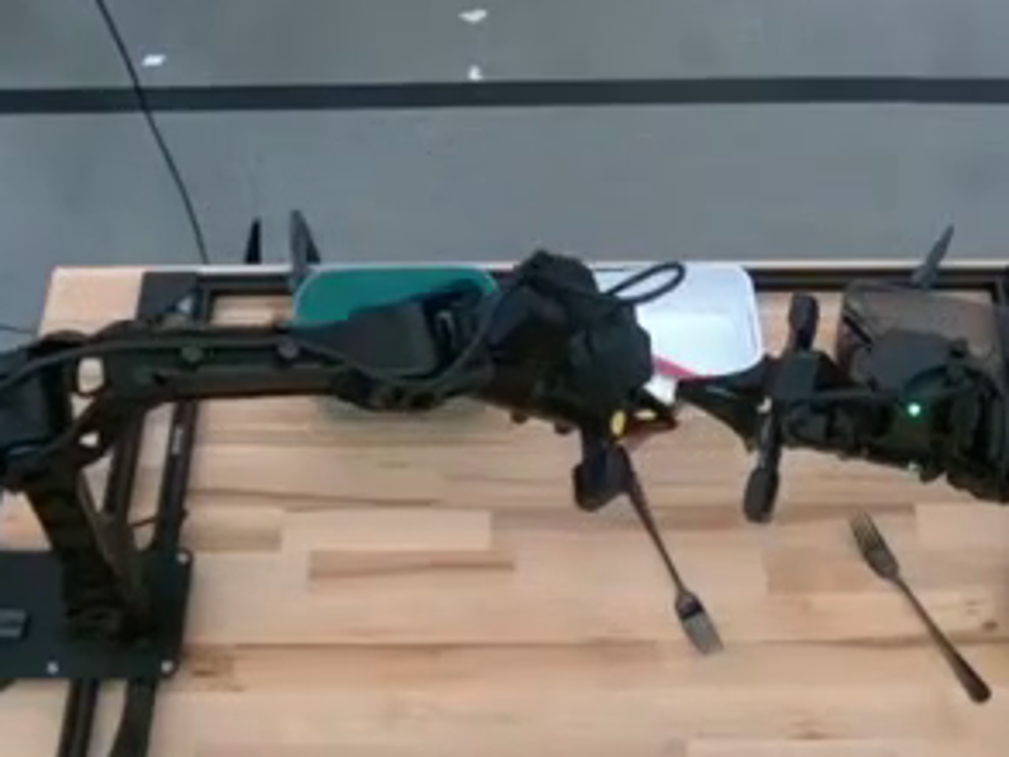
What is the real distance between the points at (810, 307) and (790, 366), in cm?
8.4
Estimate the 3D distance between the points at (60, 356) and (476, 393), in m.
0.283
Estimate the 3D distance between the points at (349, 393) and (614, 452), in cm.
20.1
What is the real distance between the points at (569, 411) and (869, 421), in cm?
23.2
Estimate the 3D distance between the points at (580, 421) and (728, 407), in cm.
11.9
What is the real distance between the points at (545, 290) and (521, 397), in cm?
10.4
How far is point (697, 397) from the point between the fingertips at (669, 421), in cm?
5.3
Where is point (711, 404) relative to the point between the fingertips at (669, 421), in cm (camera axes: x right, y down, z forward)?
3.0, -1.3, -5.1
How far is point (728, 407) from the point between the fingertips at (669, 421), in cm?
7.3
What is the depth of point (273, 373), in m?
0.724
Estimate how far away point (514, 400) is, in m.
0.831
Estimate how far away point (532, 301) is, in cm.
75.5
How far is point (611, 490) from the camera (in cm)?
83.4
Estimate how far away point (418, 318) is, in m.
0.778
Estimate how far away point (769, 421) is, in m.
0.872
